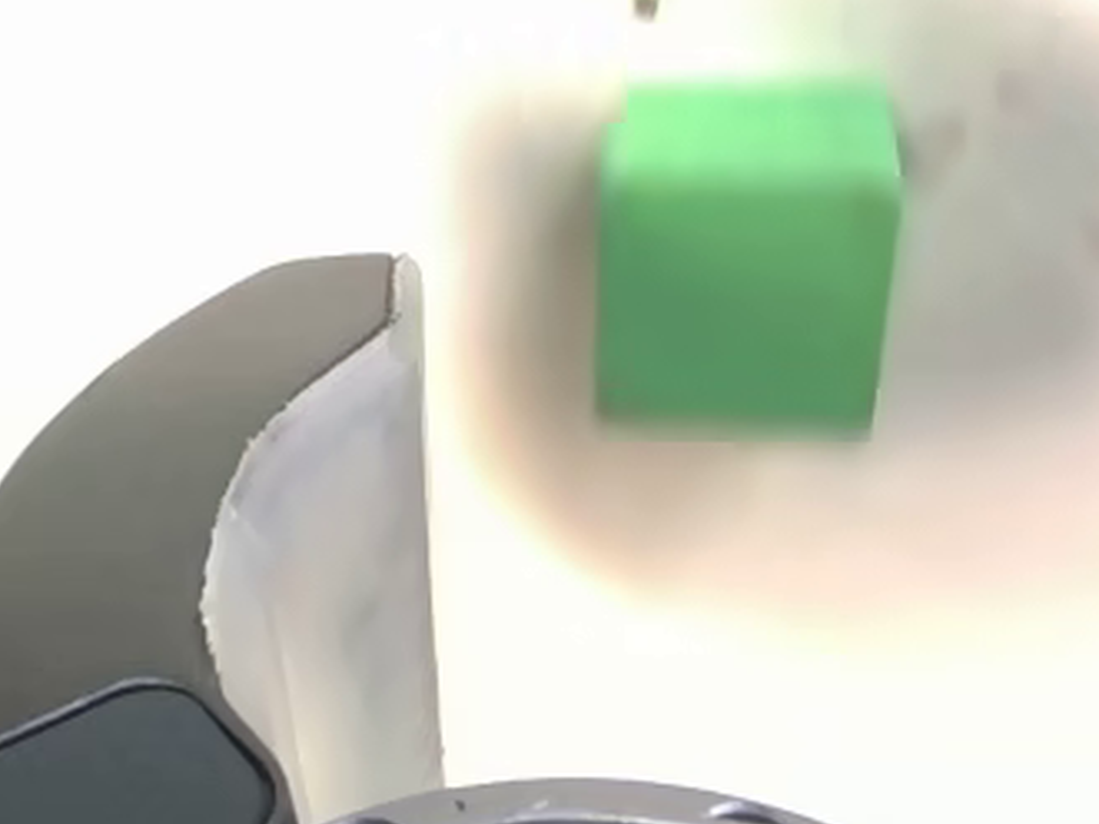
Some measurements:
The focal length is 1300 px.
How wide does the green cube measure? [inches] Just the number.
1.5

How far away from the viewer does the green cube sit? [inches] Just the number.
6.7

